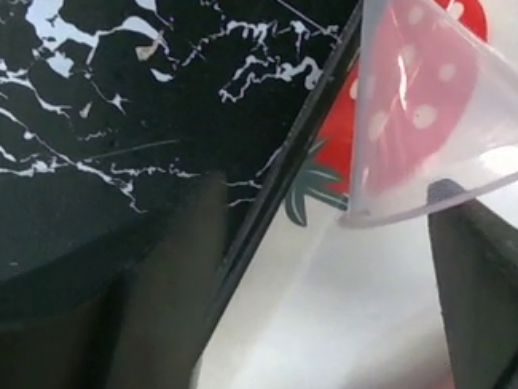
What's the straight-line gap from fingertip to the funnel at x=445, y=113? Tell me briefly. Straight-line range from the fingertips to the funnel at x=445, y=113: 36 millimetres.
